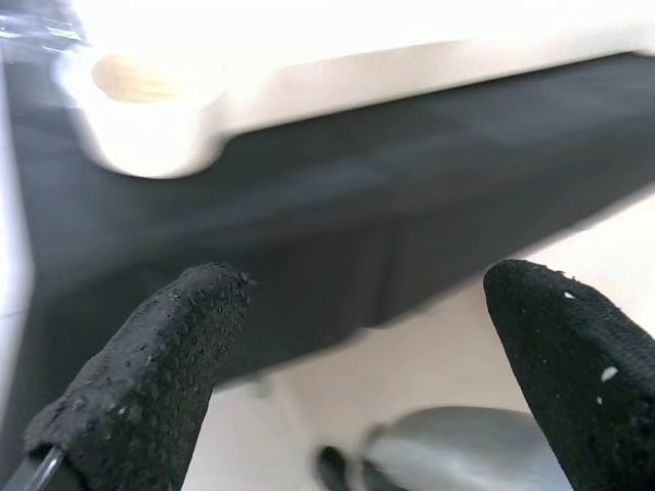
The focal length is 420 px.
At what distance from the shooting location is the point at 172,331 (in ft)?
0.217

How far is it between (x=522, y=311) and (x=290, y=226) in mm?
141

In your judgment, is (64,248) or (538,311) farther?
(64,248)

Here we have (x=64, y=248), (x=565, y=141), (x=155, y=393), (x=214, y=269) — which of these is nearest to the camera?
(x=155, y=393)

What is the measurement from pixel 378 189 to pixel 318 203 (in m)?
0.036

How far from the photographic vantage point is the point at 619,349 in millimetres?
62

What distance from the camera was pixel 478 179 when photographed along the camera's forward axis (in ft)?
0.847

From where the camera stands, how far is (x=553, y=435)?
74 millimetres

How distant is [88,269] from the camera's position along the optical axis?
0.583 ft

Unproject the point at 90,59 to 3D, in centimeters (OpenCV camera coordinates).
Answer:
(-10.8, -8.5, 18.6)

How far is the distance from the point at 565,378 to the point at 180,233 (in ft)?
0.548

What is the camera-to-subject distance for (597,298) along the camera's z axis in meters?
0.075

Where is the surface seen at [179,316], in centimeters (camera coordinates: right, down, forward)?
(-2.5, 1.2, 7.0)

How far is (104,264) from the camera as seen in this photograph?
18.0 cm

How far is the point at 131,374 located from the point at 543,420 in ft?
0.235

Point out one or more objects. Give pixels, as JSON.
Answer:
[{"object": "socket", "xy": [143, 114]}]

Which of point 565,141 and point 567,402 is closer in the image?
point 567,402

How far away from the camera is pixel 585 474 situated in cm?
6.6
